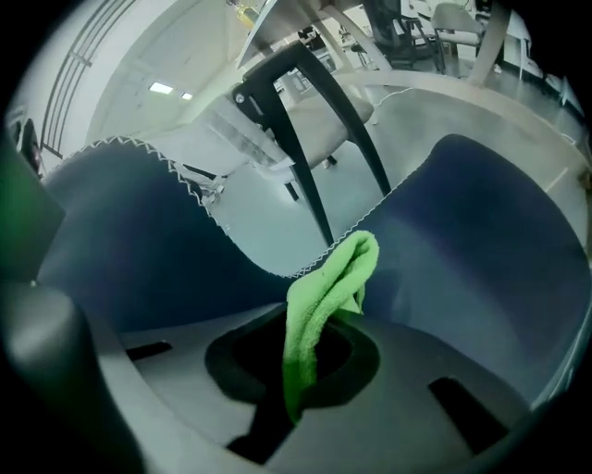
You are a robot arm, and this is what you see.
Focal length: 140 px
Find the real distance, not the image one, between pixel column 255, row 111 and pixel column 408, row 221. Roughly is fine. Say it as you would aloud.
Two hundred sixty-four millimetres
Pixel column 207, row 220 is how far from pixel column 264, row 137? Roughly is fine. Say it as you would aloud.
One hundred seventy millimetres
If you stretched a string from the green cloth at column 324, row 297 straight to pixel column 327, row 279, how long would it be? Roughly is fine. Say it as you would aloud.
Twelve millimetres
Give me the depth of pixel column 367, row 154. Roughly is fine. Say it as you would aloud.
Two hundred ninety-eight millimetres
